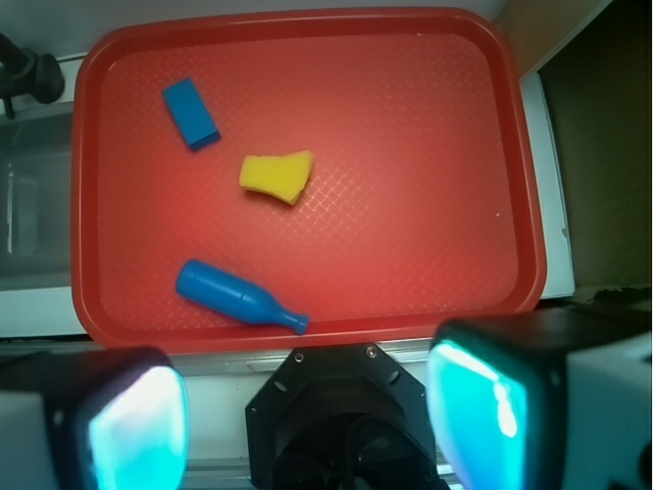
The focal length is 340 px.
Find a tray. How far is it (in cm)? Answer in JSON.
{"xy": [305, 27], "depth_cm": 29.5}
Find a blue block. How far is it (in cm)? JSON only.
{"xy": [191, 113], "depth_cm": 28.9}
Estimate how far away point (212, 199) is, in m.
0.290
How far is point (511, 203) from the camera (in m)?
0.290
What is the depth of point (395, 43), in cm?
30.2
